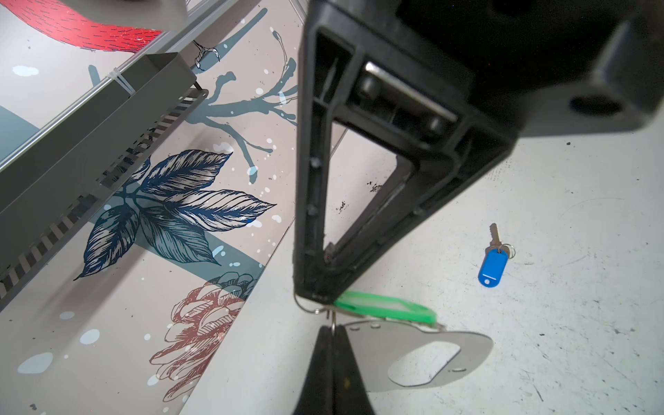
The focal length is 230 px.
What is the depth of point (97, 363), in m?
0.408
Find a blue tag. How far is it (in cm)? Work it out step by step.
Location: (494, 264)
Edge pixels: (485, 286), (498, 252)
Apparent size = √((498 − 485)² + (286 − 252)²) = 36 px
Actual size ≈ 4.4 cm
Depth = focal length × actual size ÷ apparent size = 230 × 4.4 ÷ 36 = 28.1 cm
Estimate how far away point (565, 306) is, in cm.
23.7
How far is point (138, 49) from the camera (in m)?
0.426
